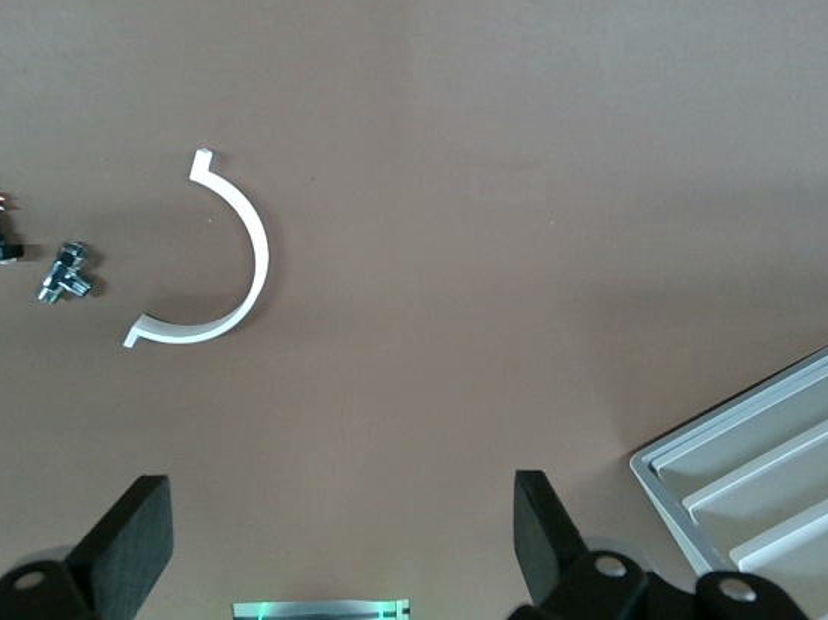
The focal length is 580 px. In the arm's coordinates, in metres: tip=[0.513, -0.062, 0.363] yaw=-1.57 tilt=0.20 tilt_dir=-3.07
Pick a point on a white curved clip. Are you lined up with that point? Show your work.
White curved clip: pixel (152, 328)
Going straight down, the gripper lands at: (363, 216)
Error right in the picture ≈ -0.196 m
Error up in the picture ≈ -0.097 m
Picture right, in the arm's axes = (cos(yaw), sin(yaw)) = (cos(-1.57), sin(-1.57)) = (0.001, -1.000)
Picture up, in the arm's axes = (-sin(yaw), cos(yaw)) = (1.000, 0.001)
Move = error right · picture right + error up · picture up = -0.196 · (0.001, -1.000) + (-0.097) · (1.000, 0.001) = (-0.097, 0.196) m
Target = tip + move = (0.513, -0.062) + (-0.097, 0.196) = (0.416, 0.134) m
Distance to move = √((-0.097)² + 0.196²) = 0.219 m
Lined up (within 0.02 m)? 0.219 ≥ 0.02, so no
